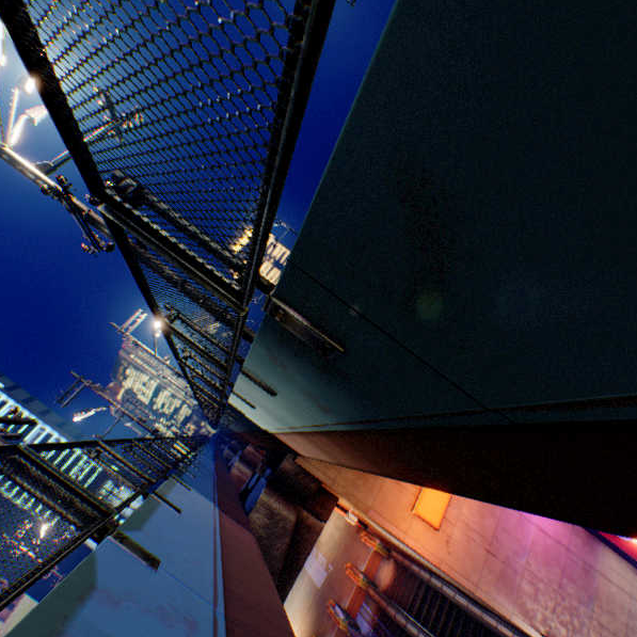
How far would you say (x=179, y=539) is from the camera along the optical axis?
4471mm

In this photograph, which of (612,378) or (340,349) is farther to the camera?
(340,349)

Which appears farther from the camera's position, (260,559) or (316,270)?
(260,559)

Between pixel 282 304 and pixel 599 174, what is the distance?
5.31 ft

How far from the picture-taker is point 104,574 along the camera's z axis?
8.63 feet

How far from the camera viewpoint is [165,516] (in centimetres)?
492

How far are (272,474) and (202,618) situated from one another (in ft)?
29.3

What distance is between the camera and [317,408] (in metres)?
3.82

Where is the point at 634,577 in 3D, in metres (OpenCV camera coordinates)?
(12.14, 9.97, 13.54)

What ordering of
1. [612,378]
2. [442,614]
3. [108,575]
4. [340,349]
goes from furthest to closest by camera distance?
[442,614]
[108,575]
[340,349]
[612,378]

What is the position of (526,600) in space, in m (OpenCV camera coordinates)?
(7.19, 9.74, 12.11)

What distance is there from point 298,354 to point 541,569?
15516 mm

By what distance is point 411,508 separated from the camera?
1197 cm

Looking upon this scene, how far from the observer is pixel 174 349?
5883 mm

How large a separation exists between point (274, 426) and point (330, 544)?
22399mm

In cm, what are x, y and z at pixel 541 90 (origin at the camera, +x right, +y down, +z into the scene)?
(43, -44, 66)

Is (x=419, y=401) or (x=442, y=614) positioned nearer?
(x=419, y=401)

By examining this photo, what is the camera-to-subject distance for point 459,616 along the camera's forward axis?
1465cm

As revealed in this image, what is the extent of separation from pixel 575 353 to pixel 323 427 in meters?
3.79

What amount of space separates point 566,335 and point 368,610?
2182cm

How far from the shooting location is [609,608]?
12874 mm

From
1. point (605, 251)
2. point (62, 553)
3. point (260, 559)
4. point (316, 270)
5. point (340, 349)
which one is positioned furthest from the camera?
point (260, 559)

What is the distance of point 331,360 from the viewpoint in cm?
233
